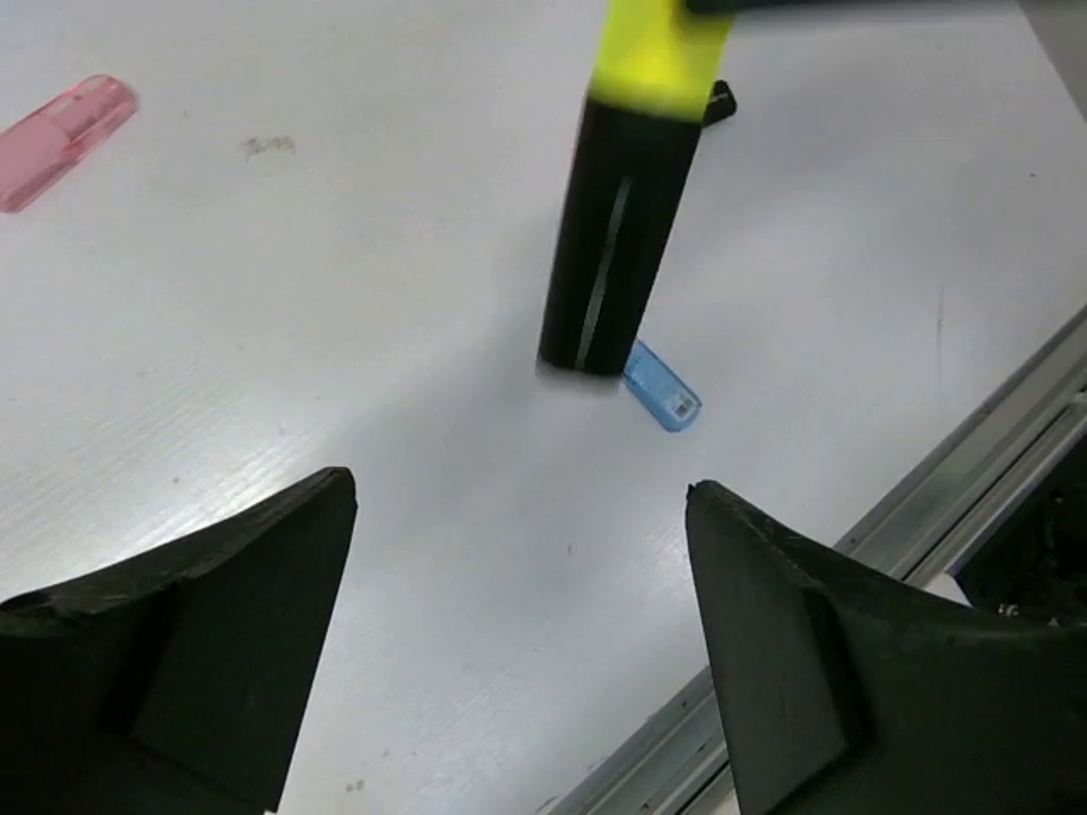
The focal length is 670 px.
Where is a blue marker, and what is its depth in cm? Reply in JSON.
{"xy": [651, 381], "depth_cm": 39.1}
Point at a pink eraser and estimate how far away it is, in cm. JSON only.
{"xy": [61, 131], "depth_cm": 32.1}
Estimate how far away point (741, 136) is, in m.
0.437
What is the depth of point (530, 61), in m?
0.400
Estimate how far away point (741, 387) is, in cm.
42.1
